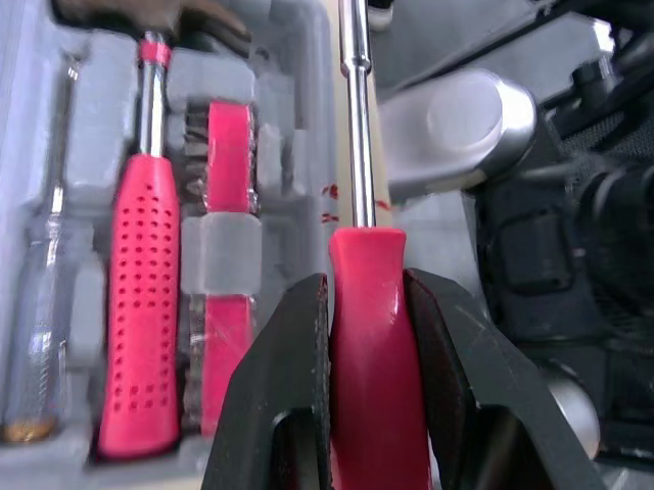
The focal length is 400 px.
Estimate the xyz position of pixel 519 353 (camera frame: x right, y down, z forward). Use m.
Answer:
(0.031, 0.018, 0.066)

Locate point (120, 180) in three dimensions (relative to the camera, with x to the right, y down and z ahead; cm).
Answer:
(-7.2, -2.2, 13.5)

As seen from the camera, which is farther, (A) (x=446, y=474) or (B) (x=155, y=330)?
(B) (x=155, y=330)

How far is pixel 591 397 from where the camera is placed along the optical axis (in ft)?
0.923

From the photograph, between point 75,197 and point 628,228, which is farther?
point 628,228

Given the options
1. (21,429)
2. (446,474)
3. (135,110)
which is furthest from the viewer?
(135,110)

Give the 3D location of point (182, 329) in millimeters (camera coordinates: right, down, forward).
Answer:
(-50, 28, 136)

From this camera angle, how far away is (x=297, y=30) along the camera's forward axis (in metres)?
0.177

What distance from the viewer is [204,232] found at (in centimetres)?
13.9

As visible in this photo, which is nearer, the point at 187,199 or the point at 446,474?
the point at 446,474

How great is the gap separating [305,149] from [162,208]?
6.1 centimetres

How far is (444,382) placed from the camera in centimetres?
6.8

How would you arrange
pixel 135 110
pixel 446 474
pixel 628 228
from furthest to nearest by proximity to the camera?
pixel 628 228
pixel 135 110
pixel 446 474

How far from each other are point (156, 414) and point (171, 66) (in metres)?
0.123

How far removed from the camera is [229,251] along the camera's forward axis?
0.463 ft

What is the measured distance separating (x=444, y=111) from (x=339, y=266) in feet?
0.910

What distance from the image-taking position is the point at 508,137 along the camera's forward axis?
0.309 m

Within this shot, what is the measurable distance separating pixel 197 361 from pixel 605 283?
9.62 inches

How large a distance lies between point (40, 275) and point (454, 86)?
1.032 feet

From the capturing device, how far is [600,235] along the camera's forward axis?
24.8 centimetres

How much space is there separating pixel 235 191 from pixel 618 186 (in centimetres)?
23.8

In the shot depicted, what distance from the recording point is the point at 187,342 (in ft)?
0.443

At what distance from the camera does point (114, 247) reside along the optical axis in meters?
0.127
